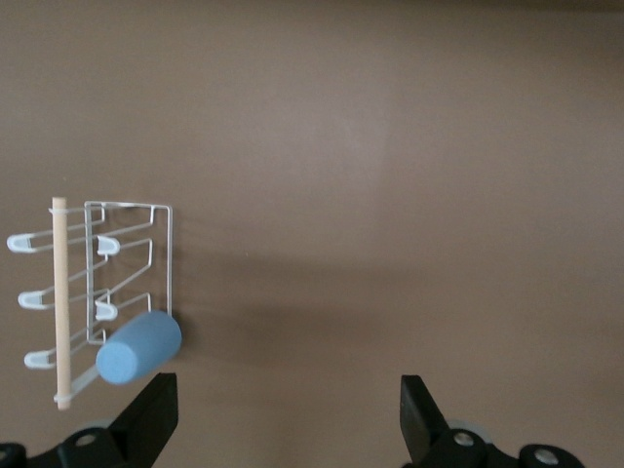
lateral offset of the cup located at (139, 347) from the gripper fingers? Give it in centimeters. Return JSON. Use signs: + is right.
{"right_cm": -21.3}
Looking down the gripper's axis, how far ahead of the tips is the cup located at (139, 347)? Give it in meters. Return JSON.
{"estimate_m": 0.305}
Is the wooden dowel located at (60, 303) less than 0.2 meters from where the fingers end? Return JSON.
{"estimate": false}
